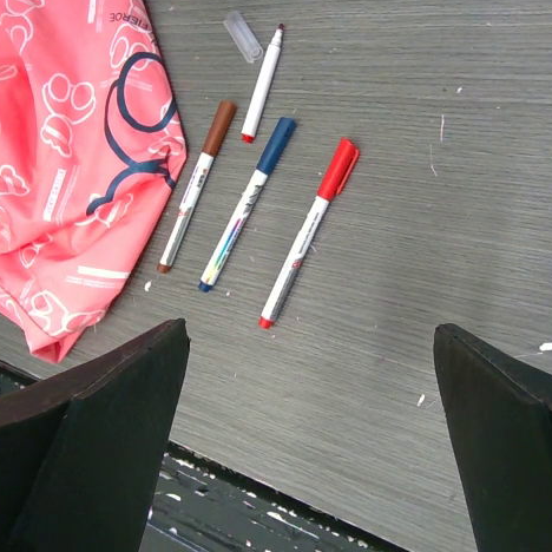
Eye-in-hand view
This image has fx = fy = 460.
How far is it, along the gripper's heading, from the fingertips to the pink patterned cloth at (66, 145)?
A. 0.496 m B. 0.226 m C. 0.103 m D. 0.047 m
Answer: B.
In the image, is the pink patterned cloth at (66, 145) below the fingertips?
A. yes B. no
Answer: B.
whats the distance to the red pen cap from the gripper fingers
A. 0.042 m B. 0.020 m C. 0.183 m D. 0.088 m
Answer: C.
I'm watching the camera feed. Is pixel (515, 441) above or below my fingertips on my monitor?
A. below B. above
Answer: A.
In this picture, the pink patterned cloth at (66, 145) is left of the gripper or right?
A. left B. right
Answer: A.
